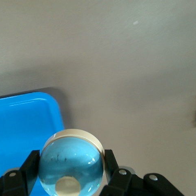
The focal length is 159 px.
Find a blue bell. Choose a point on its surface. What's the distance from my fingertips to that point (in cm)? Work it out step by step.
Where the fingertips would meet: pixel (71, 156), depth ≈ 16.4 cm
Blue bell: pixel (70, 165), depth ≈ 12.3 cm
Ahead = object depth - fingertip depth = 12.3 - 16.4 = -4.1 cm
Right of the fingertips ≈ 0.2 cm
Down from the fingertips ≈ -0.7 cm
Distance = sqrt(ahead^2 + right^2 + down^2) = sqrt((-4.1)^2 + 0.2^2 + (-0.7)^2) = 4.2 cm
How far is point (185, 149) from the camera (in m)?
0.367
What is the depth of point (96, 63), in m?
0.307
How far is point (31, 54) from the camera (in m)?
0.300
